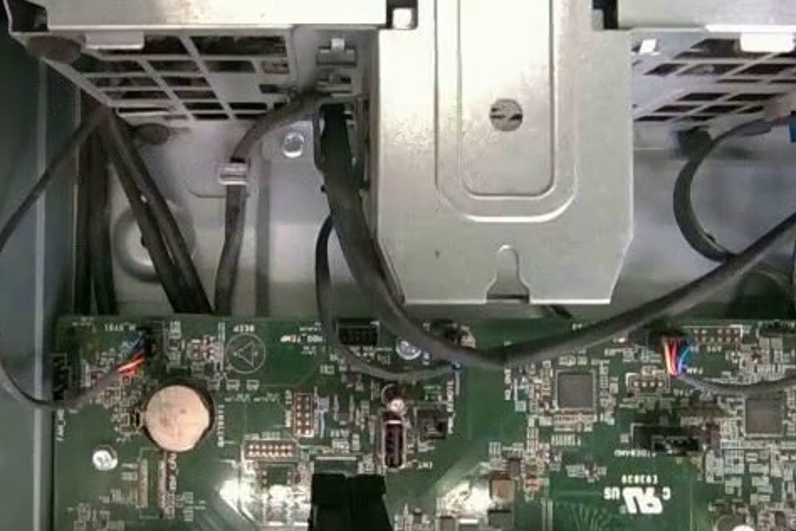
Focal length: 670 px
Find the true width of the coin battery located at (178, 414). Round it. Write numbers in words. two centimetres
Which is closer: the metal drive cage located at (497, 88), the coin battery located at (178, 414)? the metal drive cage
